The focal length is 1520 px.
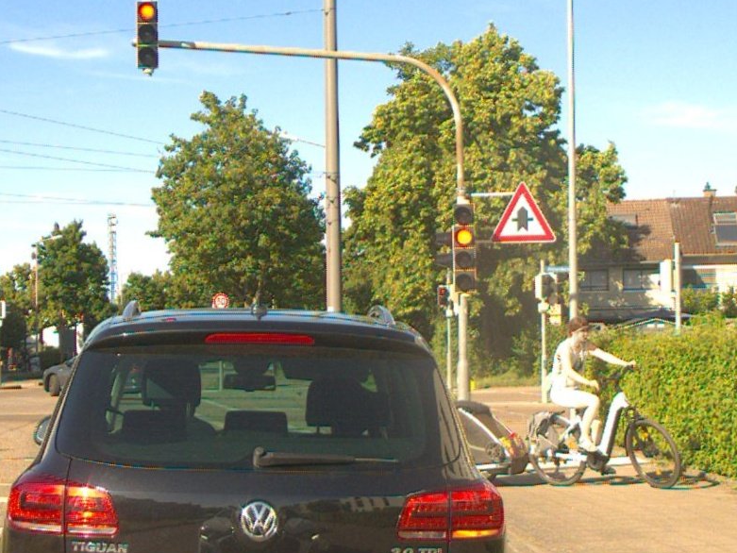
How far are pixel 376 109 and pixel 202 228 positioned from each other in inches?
733

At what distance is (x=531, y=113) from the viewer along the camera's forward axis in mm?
50882

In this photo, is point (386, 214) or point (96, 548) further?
point (386, 214)

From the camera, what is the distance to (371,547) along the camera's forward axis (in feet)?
15.2

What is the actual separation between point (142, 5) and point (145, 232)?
50.9 meters

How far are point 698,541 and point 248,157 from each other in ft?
186

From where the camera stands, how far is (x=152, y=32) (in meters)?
19.3

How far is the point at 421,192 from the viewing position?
49.6 m

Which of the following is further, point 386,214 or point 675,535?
point 386,214

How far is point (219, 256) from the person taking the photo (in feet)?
222

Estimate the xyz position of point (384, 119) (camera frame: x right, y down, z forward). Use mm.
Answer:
(534, -5081, 52277)

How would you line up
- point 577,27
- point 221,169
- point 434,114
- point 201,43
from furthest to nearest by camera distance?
point 221,169, point 434,114, point 577,27, point 201,43

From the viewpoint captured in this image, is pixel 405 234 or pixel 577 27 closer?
pixel 577 27

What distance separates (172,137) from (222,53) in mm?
49768

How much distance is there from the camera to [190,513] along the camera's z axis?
466 centimetres

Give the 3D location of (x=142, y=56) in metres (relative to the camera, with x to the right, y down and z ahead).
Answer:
(-2.85, -2.66, 19.25)

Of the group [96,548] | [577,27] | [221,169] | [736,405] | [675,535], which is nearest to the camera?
[96,548]

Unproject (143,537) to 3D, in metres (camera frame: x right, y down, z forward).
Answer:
(-0.70, 0.77, 4.67)

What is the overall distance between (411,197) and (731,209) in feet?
106

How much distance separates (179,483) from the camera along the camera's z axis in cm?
458

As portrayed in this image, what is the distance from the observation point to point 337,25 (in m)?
52.2

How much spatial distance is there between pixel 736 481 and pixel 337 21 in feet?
124

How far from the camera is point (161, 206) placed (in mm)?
69873
